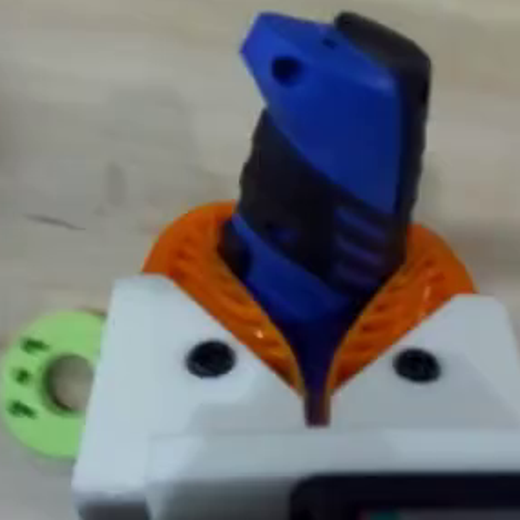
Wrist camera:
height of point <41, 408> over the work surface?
About 21 mm
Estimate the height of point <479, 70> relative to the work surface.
About 0 mm
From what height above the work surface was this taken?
About 451 mm
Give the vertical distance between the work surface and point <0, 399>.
About 19 mm
